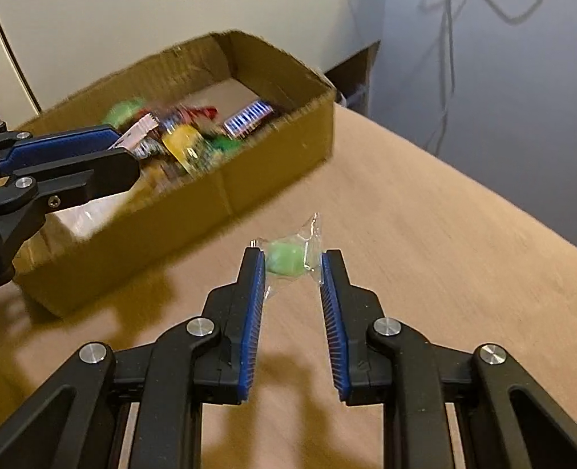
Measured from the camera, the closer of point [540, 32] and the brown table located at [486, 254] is the brown table located at [486, 254].
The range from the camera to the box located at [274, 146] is 0.221 meters.
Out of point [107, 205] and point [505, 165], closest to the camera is point [107, 205].
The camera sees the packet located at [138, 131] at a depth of 0.231 meters.
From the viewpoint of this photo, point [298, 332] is 0.203 meters away.
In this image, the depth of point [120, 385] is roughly 0.069 meters.
